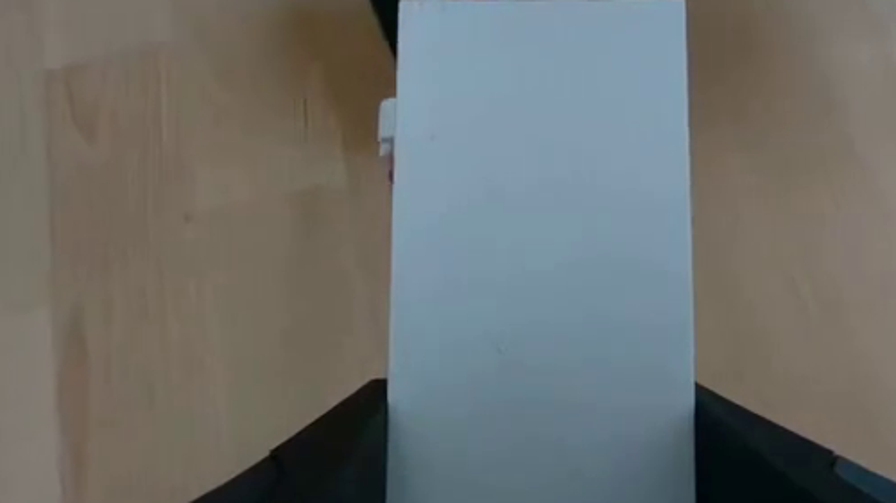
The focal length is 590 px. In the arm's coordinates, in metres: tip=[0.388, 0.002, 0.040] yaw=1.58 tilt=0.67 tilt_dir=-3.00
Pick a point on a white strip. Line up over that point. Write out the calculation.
White strip: at (542, 367)
Going straight down, the gripper lands at: (527, 407)
Gap right in the picture ≈ 0.003 m
Gap up in the picture ≈ 0.004 m
Picture right, in the arm's axes = (cos(yaw), sin(yaw)) = (cos(1.58), sin(1.58)) = (-0.009, 1.000)
Picture up, in the arm's axes = (-sin(yaw), cos(yaw)) = (-1.000, -0.009)
Move = gap right × picture right + gap up × picture up = 0.003 × (-0.009, 1.000) + 0.004 × (-1.000, -0.009) = (-0.004, 0.003) m
Goal = tip + move = (0.388, 0.002) + (-0.004, 0.003) = (0.384, 0.005) m
Distance to move = √((-0.004)² + 0.003²) = 0.005 m
Already lined up (within 0.02 m)? 0.005 < 0.02, so yes
